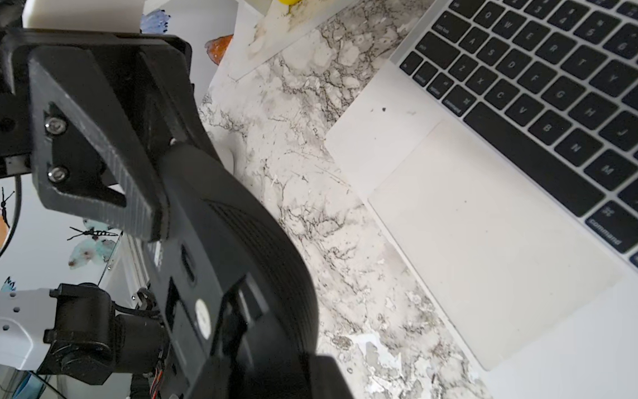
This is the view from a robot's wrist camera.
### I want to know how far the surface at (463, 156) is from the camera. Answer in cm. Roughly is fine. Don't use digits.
Twenty-eight centimetres

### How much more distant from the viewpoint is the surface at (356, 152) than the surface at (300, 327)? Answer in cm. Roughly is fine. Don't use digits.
Twenty-five centimetres

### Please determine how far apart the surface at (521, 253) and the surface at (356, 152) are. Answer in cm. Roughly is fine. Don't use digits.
Fifteen centimetres

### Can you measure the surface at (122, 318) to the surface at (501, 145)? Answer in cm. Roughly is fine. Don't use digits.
Forty-three centimetres

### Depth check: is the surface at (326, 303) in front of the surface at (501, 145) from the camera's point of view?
No

